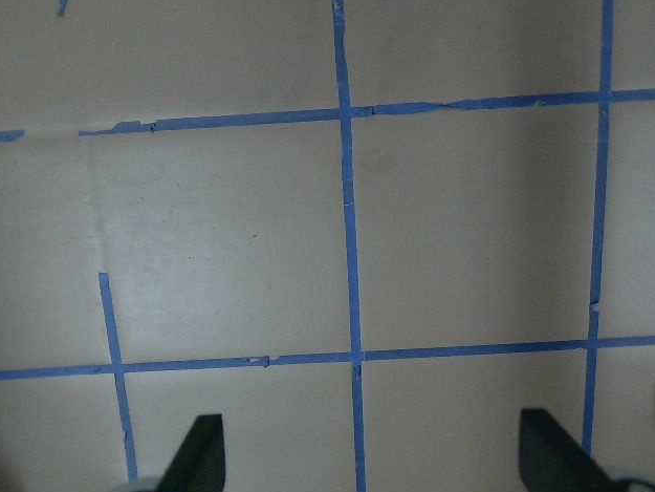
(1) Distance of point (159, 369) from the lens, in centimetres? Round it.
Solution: 51 centimetres.
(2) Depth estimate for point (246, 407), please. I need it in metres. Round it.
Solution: 0.51 metres.
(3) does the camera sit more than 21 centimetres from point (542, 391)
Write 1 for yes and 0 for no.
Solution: 1
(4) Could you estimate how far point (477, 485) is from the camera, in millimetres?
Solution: 528 millimetres.
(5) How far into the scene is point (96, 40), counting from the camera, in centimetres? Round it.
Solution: 44 centimetres.
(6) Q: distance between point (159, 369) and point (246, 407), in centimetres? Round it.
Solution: 10 centimetres.
